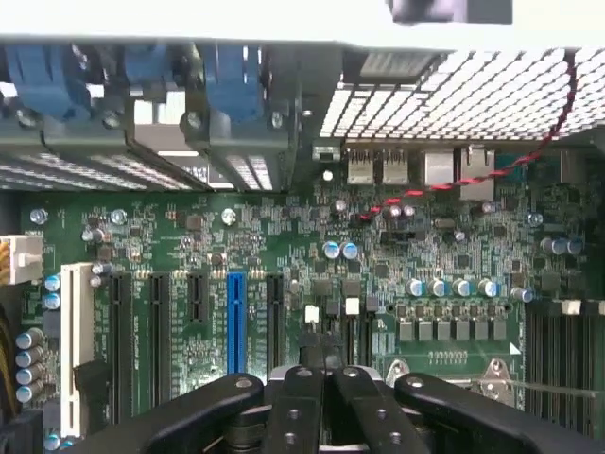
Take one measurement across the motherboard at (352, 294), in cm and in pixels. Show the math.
True size ~ 31.0 cm
Edges: (24, 315), (589, 279)
Apparent size = sqrt((589 - 24)**2 + (315 - 279)**2) = 566 px
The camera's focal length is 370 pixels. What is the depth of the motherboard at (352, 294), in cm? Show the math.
Depth = focal length * true size / apparent size = 370 * 31.0 / 566 = 20.3 cm
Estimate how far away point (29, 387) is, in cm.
19.1
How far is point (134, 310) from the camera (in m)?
0.20
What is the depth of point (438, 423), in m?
0.09
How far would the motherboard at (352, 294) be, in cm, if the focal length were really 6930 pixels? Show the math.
Depth = focal length * true size / apparent size = 6930 * 31.0 / 566 = 379.6 cm
